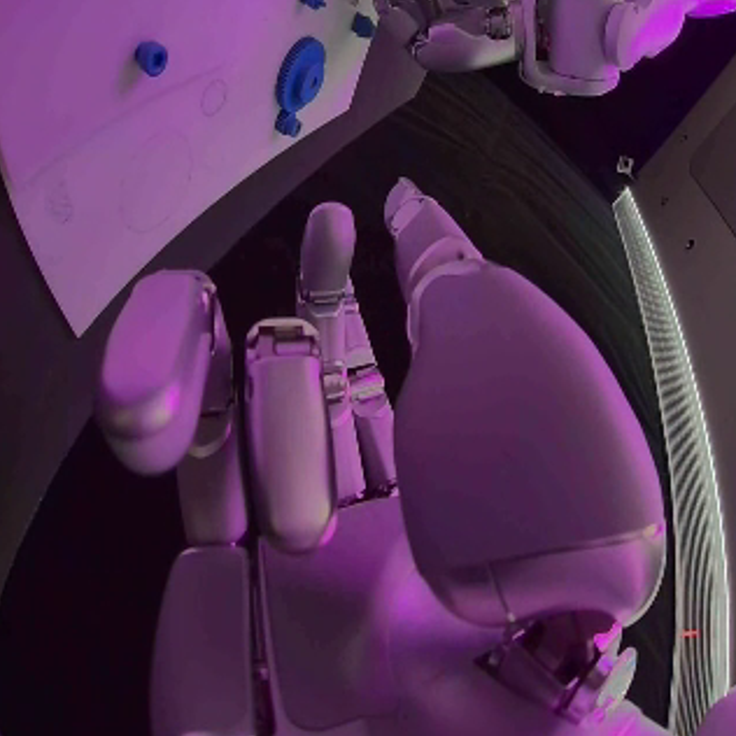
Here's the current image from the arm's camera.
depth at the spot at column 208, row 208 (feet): 0.8
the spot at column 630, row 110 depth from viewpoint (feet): 5.6
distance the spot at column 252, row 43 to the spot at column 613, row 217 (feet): 9.4
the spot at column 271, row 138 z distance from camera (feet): 0.9
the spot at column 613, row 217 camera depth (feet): 6.4
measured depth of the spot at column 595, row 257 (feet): 4.9
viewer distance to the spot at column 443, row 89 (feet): 5.3
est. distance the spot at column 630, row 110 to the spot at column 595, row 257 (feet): 5.1
